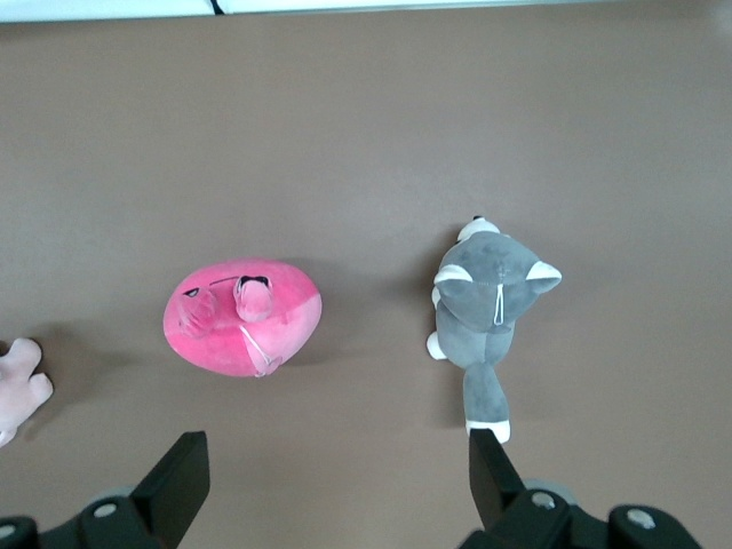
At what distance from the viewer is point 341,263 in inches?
24.70

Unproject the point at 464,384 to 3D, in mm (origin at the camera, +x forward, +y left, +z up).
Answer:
(560, -122, -138)

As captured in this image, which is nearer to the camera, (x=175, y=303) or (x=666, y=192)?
(x=175, y=303)

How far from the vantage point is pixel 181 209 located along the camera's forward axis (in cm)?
61.8

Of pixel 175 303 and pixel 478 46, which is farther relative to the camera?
pixel 478 46

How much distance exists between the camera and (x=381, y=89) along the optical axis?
2.004 feet

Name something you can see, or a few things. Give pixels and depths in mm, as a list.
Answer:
- pink toy (244, 318): 442 mm

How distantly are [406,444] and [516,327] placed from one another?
0.766 feet

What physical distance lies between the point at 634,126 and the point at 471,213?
0.261 meters

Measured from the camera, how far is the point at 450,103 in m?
0.613

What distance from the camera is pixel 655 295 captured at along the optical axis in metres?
0.637

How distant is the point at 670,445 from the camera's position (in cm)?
65.3

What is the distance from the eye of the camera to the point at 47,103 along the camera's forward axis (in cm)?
60.5

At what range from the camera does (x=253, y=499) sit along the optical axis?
0.649 meters

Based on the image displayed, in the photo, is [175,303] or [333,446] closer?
[175,303]

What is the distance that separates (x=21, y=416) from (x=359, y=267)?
1.647 ft

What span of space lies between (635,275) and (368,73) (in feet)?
1.560

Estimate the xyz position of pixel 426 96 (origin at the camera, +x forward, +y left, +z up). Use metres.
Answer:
(0.612, -0.079, 0.249)
